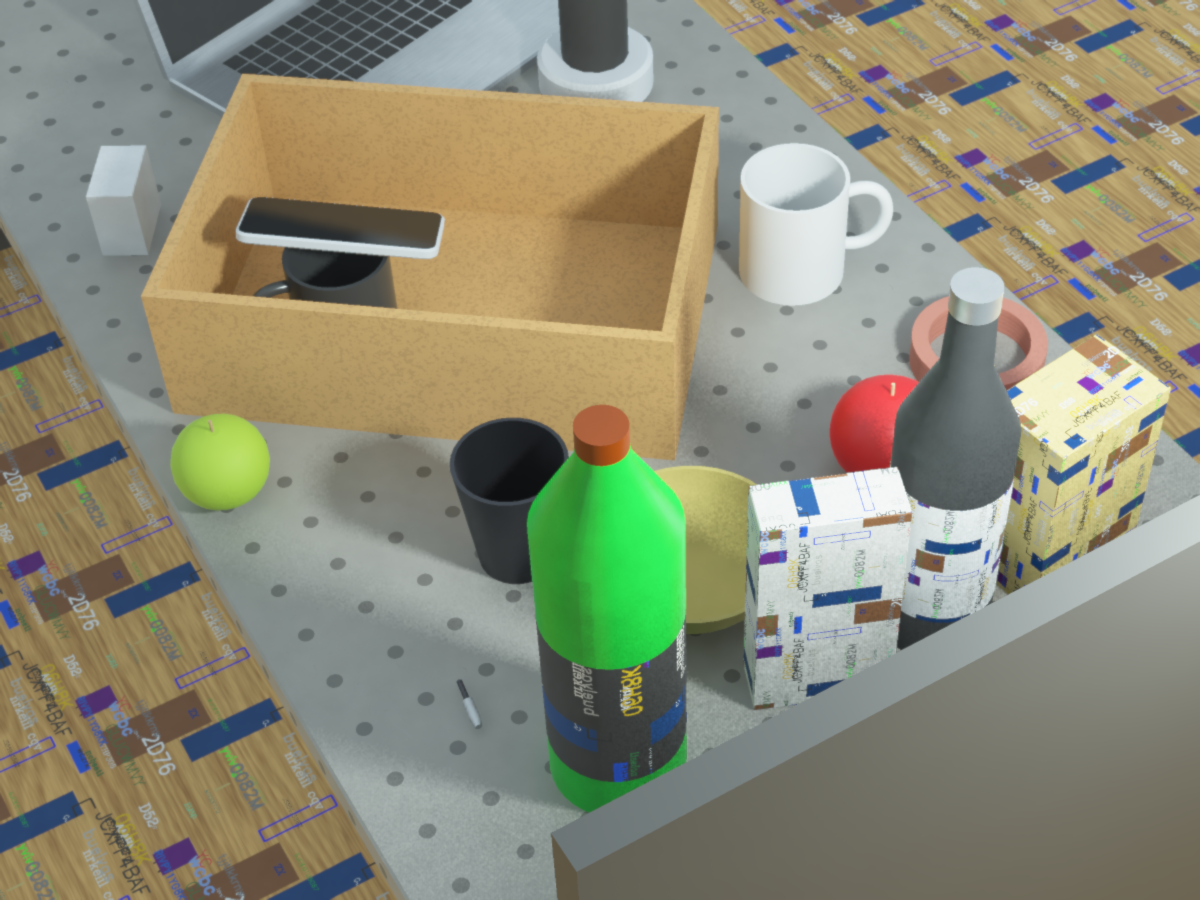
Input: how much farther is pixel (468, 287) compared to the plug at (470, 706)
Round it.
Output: ~1 ft
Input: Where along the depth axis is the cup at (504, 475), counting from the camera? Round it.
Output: ~5 ft
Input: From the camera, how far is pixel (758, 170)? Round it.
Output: ~5 ft
